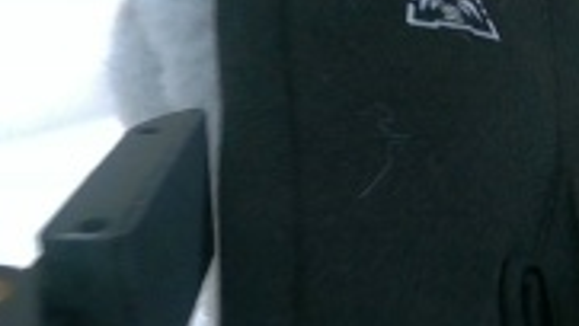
If you stretched a string from the spot at (55,161) straight to the spot at (113,298), how long would it be? Answer: 135 millimetres
how far away is the spot at (27,180) from the camera in this shot Answer: 201 millimetres
I want to know how far the spot at (55,161) is from the camera. Answer: 202 millimetres
If you measured straight from the spot at (39,46) to the spot at (27,180) with a ruler, what would you get? Answer: 42 millimetres
